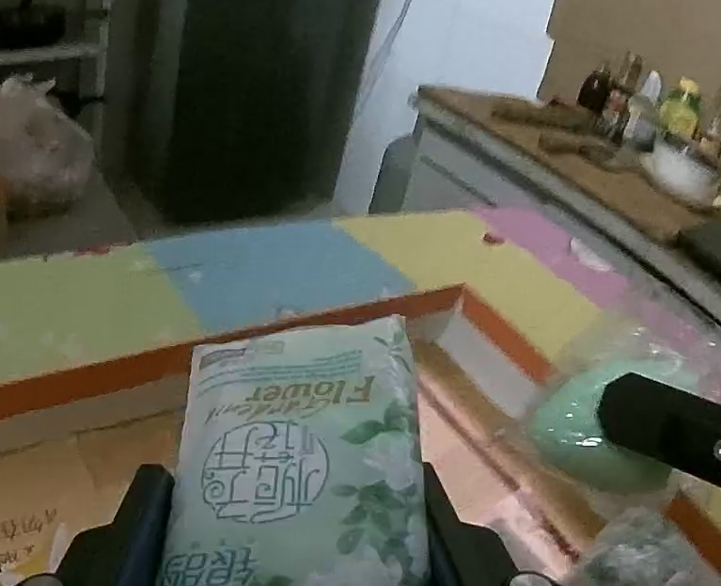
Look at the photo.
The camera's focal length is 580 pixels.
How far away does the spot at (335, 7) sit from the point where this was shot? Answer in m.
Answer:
1.79
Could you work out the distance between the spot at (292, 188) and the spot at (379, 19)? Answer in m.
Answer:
0.72
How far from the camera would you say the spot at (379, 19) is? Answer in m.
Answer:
1.93
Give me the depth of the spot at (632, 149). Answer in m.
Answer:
1.18
